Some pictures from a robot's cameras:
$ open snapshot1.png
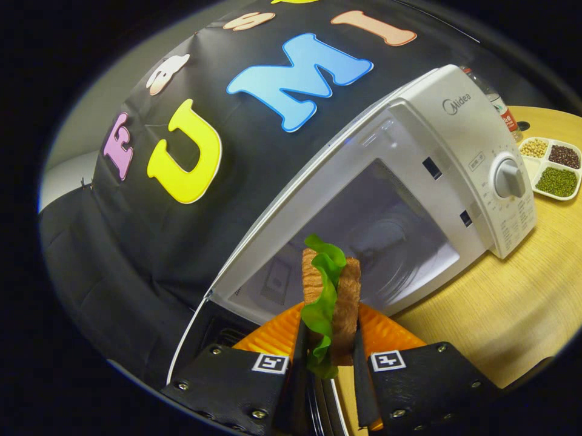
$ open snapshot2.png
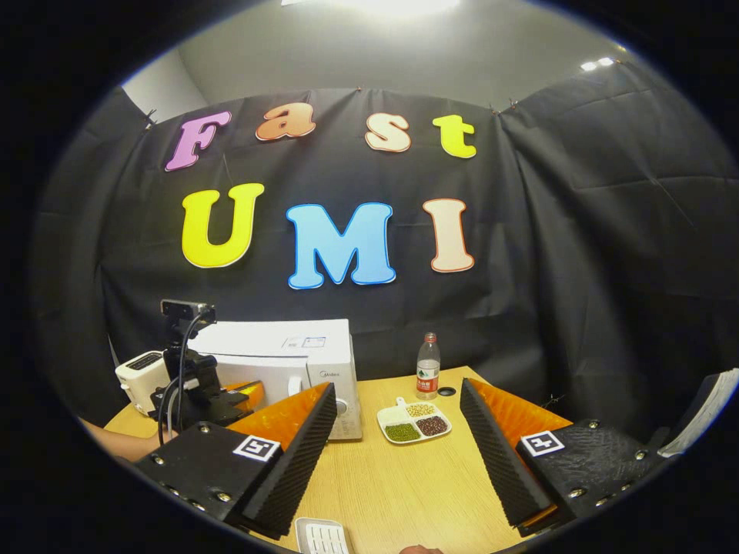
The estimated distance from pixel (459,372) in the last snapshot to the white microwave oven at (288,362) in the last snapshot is 616 millimetres.
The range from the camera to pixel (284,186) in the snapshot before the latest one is 498 millimetres.
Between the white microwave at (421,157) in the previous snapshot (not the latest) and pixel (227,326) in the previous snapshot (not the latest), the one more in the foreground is the white microwave at (421,157) in the previous snapshot (not the latest).
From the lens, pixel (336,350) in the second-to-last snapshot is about 85 millimetres away.
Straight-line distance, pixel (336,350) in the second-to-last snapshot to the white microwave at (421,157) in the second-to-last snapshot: 168 millimetres.
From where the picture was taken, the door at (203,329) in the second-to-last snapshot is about 173 millimetres away.
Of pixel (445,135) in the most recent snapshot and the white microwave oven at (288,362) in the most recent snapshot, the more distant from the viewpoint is pixel (445,135) in the most recent snapshot.
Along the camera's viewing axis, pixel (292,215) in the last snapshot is 741 millimetres out.
